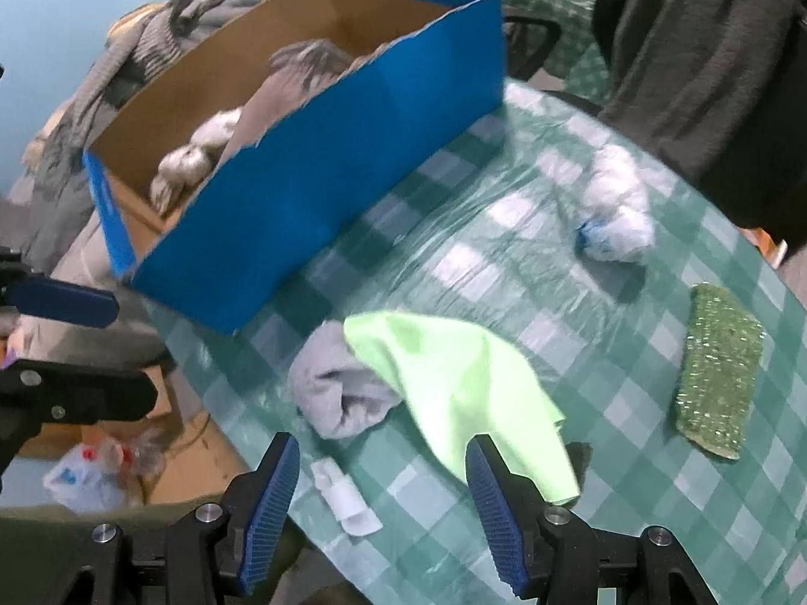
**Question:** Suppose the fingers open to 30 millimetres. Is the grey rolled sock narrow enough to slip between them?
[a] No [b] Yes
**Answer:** [a] No

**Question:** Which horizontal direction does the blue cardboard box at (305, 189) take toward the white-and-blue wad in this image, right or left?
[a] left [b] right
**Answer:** [b] right

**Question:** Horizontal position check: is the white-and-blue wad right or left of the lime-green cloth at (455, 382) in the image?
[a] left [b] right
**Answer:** [b] right

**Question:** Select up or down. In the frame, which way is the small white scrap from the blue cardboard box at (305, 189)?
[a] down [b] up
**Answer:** [a] down

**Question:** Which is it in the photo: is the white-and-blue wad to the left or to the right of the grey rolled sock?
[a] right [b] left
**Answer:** [a] right

